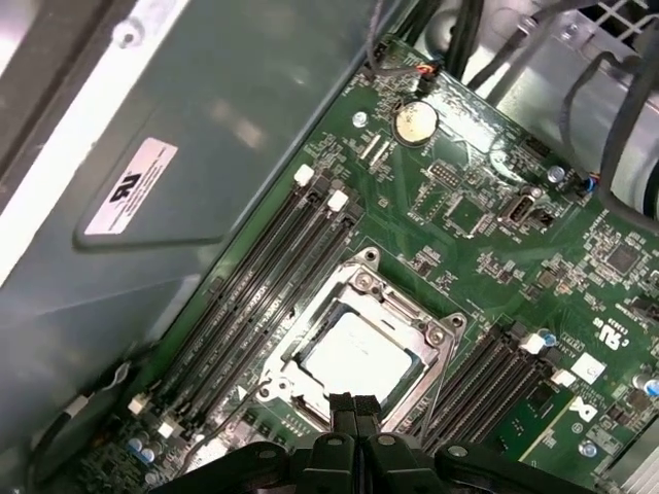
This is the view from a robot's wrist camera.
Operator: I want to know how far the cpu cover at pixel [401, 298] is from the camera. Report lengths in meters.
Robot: I'd estimate 0.205 m.
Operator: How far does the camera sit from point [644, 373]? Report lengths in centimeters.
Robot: Roughly 20.2 cm.
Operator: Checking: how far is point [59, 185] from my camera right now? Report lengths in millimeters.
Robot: I'd estimate 68 mm.
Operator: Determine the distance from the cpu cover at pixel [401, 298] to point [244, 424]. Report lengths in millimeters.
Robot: Close to 107 mm.
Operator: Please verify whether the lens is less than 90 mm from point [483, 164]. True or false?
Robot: false
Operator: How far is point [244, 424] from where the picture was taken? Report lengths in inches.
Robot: The depth is 8.5 in.
